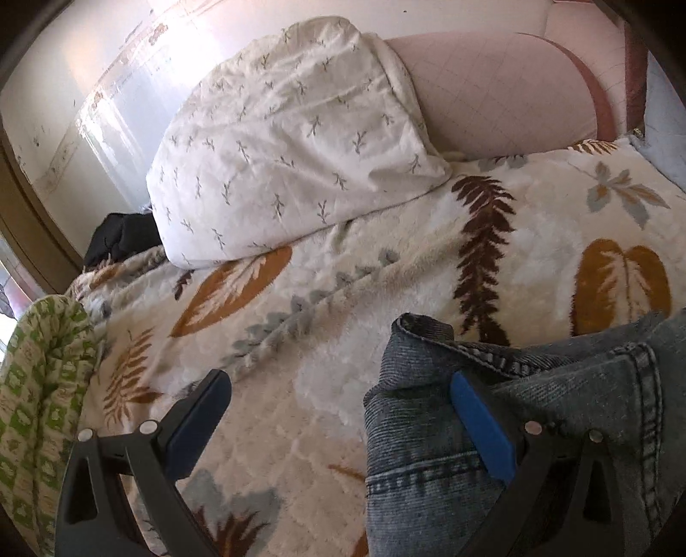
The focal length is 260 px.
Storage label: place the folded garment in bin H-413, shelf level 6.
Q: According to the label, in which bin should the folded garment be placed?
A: The folded garment should be placed in bin H-413.
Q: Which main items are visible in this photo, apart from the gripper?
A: Denim garment, leaf-print blanket, white patterned pillow, pink cushions, green-patterned cloth, black item
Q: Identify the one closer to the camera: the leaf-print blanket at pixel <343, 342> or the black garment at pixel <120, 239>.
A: The leaf-print blanket.
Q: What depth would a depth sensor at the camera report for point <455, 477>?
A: 3 inches.
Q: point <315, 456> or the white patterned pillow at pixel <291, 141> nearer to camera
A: Point <315, 456>.
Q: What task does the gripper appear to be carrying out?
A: The gripper appears to be handling a folded denim garment on a bed.
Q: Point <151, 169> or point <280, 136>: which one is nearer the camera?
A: Point <280, 136>.
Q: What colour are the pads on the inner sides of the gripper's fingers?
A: The pads are blue.
